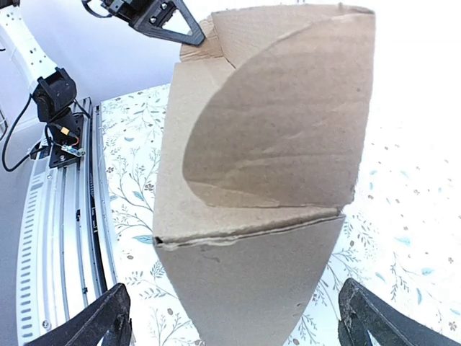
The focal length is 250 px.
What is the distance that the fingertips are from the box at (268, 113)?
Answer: 3.0 inches
